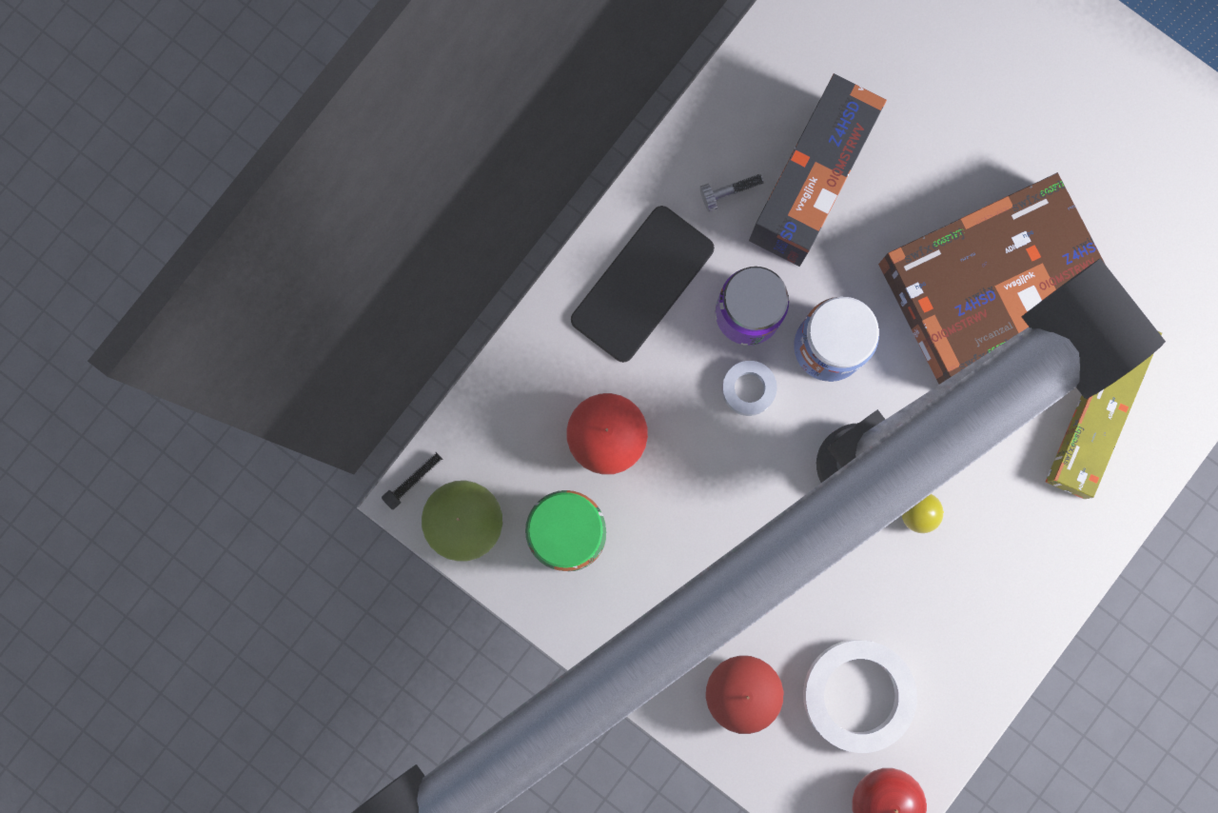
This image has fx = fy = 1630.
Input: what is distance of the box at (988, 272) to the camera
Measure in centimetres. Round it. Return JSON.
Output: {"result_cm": 166}
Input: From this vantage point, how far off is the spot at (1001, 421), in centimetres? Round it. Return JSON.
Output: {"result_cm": 105}
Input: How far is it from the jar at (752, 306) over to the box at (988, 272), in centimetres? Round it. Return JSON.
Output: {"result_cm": 25}
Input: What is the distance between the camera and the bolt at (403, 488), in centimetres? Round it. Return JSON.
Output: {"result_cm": 168}
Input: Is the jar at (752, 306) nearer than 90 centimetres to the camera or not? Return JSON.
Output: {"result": false}
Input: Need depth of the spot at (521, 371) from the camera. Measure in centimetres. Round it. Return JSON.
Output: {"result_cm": 171}
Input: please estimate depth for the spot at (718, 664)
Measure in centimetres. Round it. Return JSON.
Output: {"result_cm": 165}
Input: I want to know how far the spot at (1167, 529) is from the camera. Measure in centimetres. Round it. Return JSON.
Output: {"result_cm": 244}
